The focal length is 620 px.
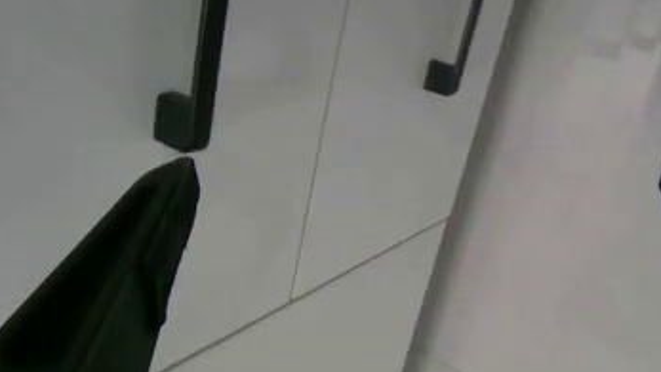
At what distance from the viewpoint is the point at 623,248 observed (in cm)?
57.2

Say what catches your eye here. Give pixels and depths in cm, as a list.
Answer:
- glossy floor (602, 262): 58.7 cm

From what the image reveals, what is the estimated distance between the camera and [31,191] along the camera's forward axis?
9.10 inches

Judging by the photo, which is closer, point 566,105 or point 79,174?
point 79,174

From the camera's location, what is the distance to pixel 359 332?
1.520ft

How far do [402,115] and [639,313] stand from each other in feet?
1.174

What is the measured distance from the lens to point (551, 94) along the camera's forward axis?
1.913 ft

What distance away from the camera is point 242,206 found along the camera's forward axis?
31.3cm

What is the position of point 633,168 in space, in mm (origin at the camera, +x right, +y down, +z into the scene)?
(281, -16, 553)

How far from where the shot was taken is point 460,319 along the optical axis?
0.691 meters

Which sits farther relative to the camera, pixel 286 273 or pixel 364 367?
pixel 364 367

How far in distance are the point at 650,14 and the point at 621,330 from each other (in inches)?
11.81

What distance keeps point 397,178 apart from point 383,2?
4.86 inches

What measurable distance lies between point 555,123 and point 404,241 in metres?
0.232

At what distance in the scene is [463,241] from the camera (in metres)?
0.673

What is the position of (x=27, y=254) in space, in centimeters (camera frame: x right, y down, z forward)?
(-11.0, 2.6, 23.9)

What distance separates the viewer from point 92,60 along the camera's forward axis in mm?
228

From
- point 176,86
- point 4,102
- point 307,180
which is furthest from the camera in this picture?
point 307,180
